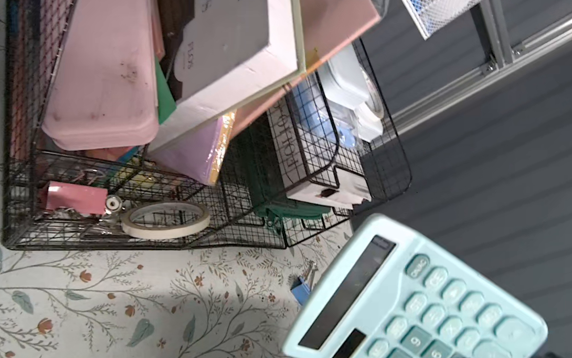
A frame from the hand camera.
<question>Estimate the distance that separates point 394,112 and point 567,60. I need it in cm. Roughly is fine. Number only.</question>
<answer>37</answer>
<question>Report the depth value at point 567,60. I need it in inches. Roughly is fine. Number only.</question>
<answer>28</answer>
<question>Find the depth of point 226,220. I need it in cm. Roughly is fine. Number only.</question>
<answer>54</answer>
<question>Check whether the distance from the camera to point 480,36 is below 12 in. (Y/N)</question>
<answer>N</answer>
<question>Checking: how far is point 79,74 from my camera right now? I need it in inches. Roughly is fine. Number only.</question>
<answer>13</answer>
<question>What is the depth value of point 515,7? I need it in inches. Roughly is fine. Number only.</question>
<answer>27</answer>
